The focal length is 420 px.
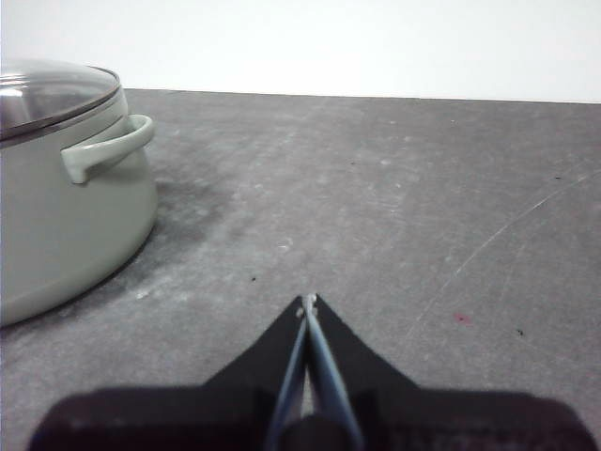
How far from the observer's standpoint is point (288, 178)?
1.626 feet

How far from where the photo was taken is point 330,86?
2.545 ft

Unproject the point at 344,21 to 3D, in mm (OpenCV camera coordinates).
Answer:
(60, -339, 710)

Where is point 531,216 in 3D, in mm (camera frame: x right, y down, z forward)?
(206, -7, 393)

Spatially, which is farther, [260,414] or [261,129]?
[261,129]

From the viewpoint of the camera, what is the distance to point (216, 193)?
47.3cm

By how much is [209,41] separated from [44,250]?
2.079 feet

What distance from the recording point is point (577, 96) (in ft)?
2.162

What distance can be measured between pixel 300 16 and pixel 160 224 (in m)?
0.487

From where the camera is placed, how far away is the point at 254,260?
0.362 m

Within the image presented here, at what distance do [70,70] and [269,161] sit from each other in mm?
232

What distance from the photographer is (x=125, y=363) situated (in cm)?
27.6

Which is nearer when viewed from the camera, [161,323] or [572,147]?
[161,323]

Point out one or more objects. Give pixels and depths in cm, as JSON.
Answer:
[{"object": "pot", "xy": [66, 226], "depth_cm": 28.5}]

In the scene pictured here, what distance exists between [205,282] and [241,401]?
29.6 centimetres

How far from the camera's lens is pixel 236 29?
30.42 inches

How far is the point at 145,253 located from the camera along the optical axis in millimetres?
381

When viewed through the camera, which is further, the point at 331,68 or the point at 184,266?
the point at 331,68
